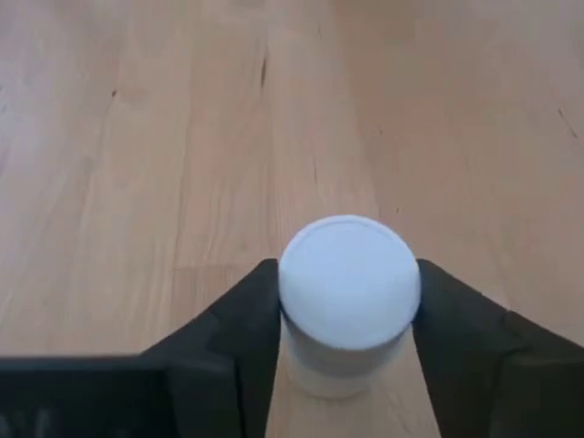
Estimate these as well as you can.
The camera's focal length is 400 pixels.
<question>Camera-to-spot at pixel 89,52 range? (in m) Digits only.</question>
<answer>0.251</answer>
<question>What's the camera depth reading for the spot at pixel 397,246? (in m) Digits only.</question>
<answer>0.098</answer>
<question>Which of the spot at pixel 45,228 or the spot at pixel 409,80 is the shorter distance from the camera?</question>
<answer>spot at pixel 45,228</answer>
<question>Compute the depth of the spot at pixel 512,84 in camera coordinates. (in m) Digits only.</question>
<answer>0.222</answer>
